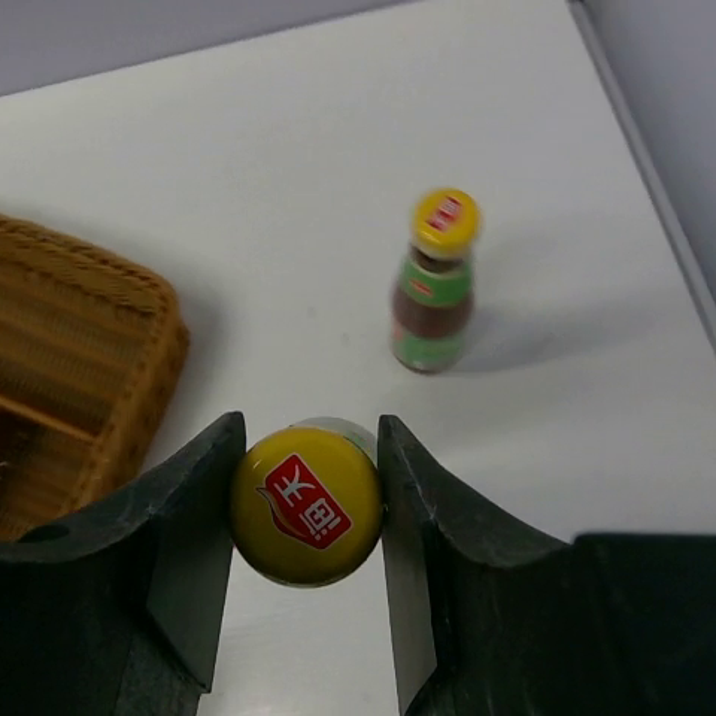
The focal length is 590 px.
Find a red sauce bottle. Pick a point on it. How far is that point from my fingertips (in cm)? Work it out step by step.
Where the fingertips would meet: at (310, 428), depth ≈ 14.9 cm
Red sauce bottle: at (306, 503), depth ≈ 11.5 cm
Ahead = object depth - fingertip depth = 11.5 - 14.9 = -3.4 cm
Right of the fingertips ≈ 0.0 cm
Down from the fingertips ≈ 1.1 cm
Distance = √(ahead² + right² + down²) = √((-3.4)² + 0.0² + 1.1²) = 3.6 cm
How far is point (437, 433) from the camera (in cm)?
43.4
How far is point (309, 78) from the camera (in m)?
0.54
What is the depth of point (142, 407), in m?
0.41
